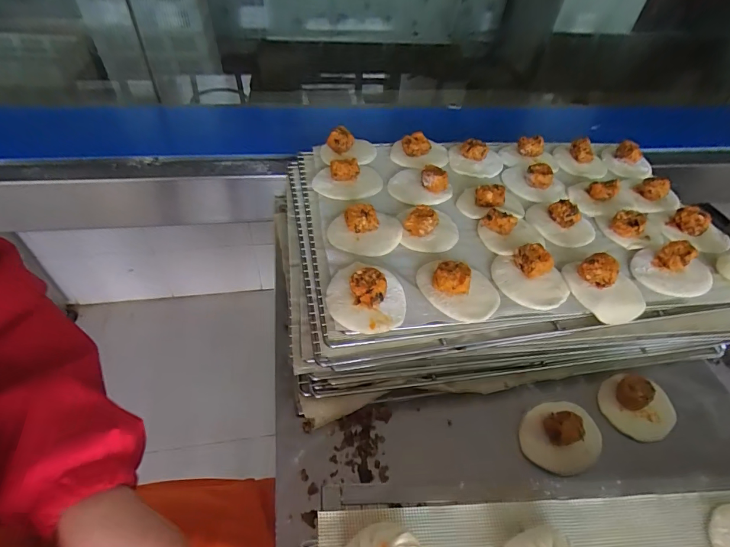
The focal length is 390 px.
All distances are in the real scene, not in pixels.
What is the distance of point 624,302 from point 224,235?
123.4cm

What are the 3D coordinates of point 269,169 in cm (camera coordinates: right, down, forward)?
(-17.6, -18.9, 74.4)

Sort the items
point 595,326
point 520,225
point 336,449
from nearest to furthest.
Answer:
point 336,449 < point 595,326 < point 520,225

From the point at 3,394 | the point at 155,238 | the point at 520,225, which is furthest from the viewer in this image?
the point at 155,238

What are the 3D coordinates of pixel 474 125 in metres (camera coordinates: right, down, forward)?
(0.290, -0.390, 1.075)

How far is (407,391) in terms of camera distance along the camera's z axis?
0.467 metres

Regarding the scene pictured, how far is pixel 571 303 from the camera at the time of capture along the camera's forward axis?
0.474 meters

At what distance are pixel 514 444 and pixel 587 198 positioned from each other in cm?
39.7

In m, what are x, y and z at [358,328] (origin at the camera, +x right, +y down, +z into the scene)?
(-0.007, 0.061, 0.433)

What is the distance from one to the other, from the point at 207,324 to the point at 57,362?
1323mm

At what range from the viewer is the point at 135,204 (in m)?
0.749

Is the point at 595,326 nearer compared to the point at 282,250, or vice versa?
the point at 595,326

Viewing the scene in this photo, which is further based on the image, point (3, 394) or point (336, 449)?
point (336, 449)

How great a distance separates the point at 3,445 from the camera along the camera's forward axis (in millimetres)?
254

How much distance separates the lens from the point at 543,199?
2.024 feet

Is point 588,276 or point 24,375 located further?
point 588,276

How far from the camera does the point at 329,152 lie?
25.94 inches

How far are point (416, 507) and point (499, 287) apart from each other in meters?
0.289

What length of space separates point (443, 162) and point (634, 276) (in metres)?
0.330

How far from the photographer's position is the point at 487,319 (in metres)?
0.455

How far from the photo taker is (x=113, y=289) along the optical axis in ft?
4.838

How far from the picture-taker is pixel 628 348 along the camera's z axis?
0.503 m

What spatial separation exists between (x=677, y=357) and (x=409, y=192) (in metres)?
0.437
